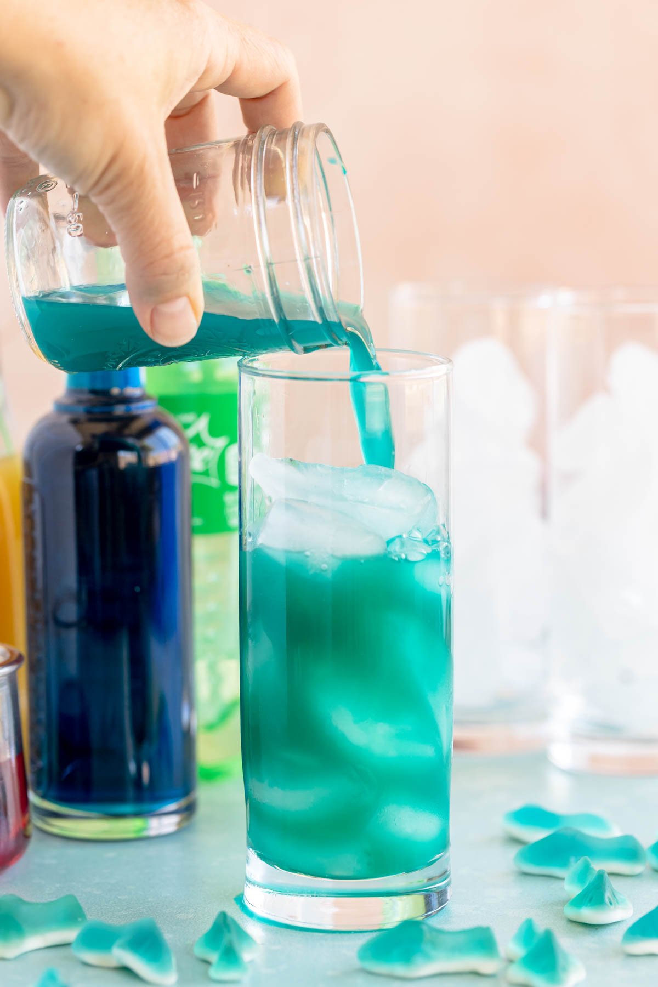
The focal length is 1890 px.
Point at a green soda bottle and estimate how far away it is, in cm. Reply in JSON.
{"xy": [212, 548], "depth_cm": 65.1}
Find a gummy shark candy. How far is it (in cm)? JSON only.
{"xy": [430, 952], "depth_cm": 51.5}
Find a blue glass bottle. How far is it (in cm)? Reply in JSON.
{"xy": [111, 614], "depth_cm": 60.1}
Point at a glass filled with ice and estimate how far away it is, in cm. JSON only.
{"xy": [346, 637], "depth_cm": 52.6}
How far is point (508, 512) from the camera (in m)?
0.681
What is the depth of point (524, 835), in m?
0.600
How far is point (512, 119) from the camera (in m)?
0.840
